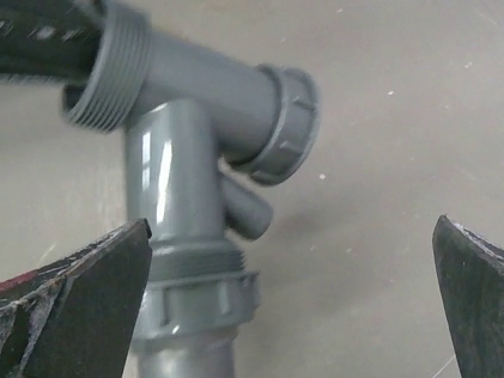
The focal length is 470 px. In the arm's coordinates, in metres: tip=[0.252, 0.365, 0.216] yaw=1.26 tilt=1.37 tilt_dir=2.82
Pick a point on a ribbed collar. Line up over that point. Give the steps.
Ribbed collar: at (198, 296)
Spot straight below the gripper: (268, 335)
Error right in the image ≈ -0.034 m
Error up in the image ≈ -0.010 m (measured parallel to the ground, though from here the point appears above the landing spot)
Image right, in the arm's axes = (cos(yaw), sin(yaw)) = (cos(1.26), sin(1.26)) = (0.306, 0.952)
Image up, in the arm's axes = (-sin(yaw), cos(yaw)) = (-0.952, 0.306)
Move = error right · image right + error up · image up = -0.034 · (0.306, 0.952) + (-0.010) · (-0.952, 0.306) = (-0.001, -0.035) m
Target = tip + move = (0.252, 0.365) + (-0.001, -0.035) = (0.251, 0.330) m
Distance to move = √((-0.001)² + (-0.035)²) = 0.035 m
Lined up already (within 0.02 m)? 0.035 ≥ 0.02, so no
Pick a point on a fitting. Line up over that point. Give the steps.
Fitting: at (180, 158)
Spot straight below the gripper: (268, 335)
Error right in the image ≈ -0.046 m
Error up in the image ≈ 0.044 m
Image right, in the arm's axes = (cos(yaw), sin(yaw)) = (cos(1.26), sin(1.26)) = (0.306, 0.952)
Image up, in the arm's axes = (-sin(yaw), cos(yaw)) = (-0.952, 0.306)
Move = error right · image right + error up · image up = -0.046 · (0.306, 0.952) + 0.044 · (-0.952, 0.306) = (-0.056, -0.030) m
Target = tip + move = (0.252, 0.365) + (-0.056, -0.030) = (0.196, 0.335) m
Distance to move = √((-0.056)² + (-0.030)²) = 0.064 m
Lined up already (within 0.02 m)? 0.064 ≥ 0.02, so no
